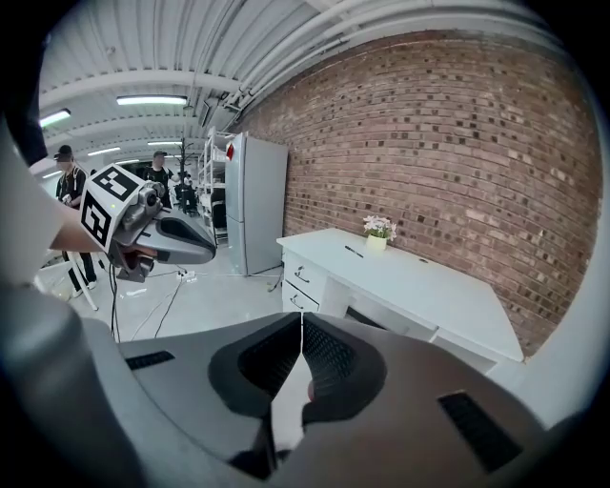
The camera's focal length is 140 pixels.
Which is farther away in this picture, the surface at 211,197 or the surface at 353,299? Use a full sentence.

Of the pair the surface at 211,197 and the surface at 353,299, the one farther out is the surface at 211,197.

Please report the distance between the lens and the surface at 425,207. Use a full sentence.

The camera sees the surface at 425,207 at a depth of 0.74 meters.

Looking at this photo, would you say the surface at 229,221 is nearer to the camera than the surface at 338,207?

No

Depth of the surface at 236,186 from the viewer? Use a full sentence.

The depth of the surface at 236,186 is 1.28 meters.

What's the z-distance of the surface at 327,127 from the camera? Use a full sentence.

The camera's distance to the surface at 327,127 comes out to 1.11 meters.

